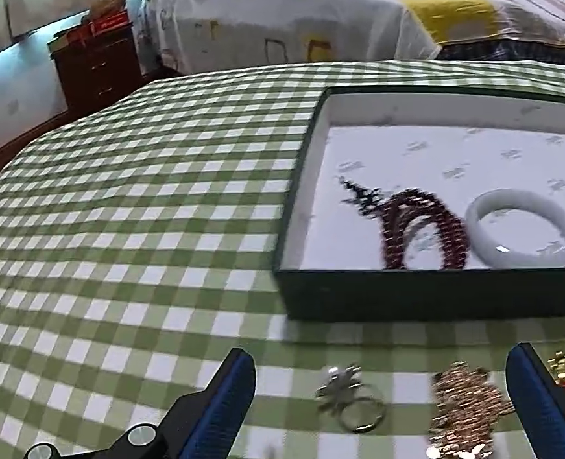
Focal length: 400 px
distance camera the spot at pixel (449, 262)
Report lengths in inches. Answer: roughly 7.3 in
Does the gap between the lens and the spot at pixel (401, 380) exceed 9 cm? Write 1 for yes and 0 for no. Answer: 1
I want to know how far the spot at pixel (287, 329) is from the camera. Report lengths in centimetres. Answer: roughly 18.3 cm
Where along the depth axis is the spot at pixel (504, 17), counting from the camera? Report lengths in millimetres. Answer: roughly 595 mm
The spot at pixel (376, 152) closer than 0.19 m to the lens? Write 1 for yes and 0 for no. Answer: 0
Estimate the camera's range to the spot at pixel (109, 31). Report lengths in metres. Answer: roughly 1.752 m
